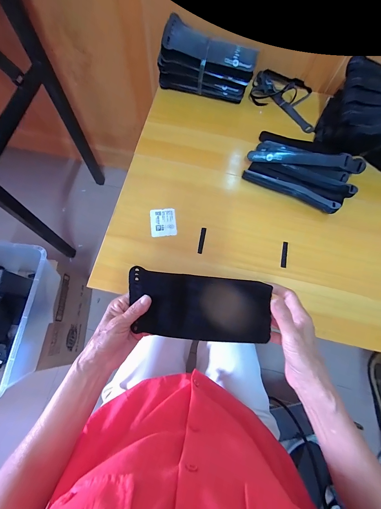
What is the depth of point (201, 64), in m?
0.501
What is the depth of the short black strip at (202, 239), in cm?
47.1
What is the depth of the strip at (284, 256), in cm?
46.9
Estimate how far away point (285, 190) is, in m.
0.488
